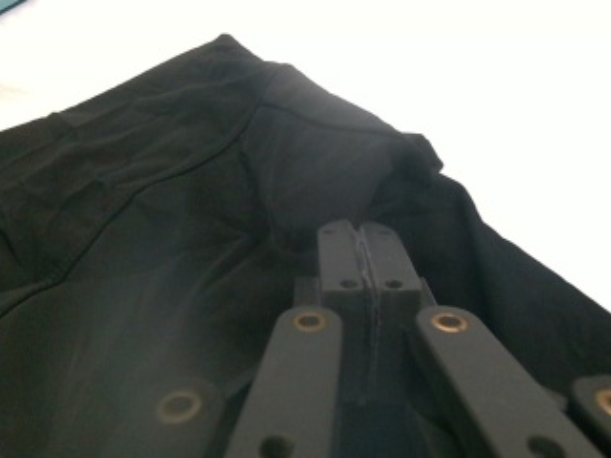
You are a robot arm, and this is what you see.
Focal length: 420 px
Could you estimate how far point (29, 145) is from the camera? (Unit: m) It's about 0.239 m away.
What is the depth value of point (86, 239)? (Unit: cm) About 18.9 cm.
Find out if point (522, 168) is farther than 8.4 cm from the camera yes
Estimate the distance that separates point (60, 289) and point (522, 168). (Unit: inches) They're about 8.3 in apart.
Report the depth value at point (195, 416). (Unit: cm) 5.3 cm, roughly.
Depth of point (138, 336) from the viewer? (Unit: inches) 6.1 in or so.
